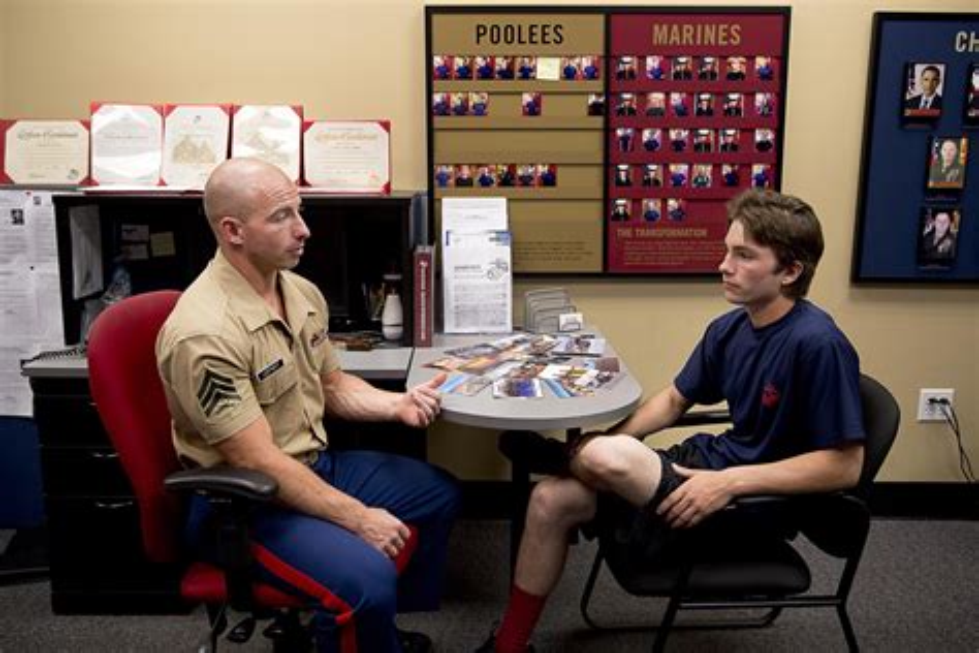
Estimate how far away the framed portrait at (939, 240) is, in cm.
279.5
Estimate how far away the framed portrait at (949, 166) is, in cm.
274.2
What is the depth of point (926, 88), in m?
2.699
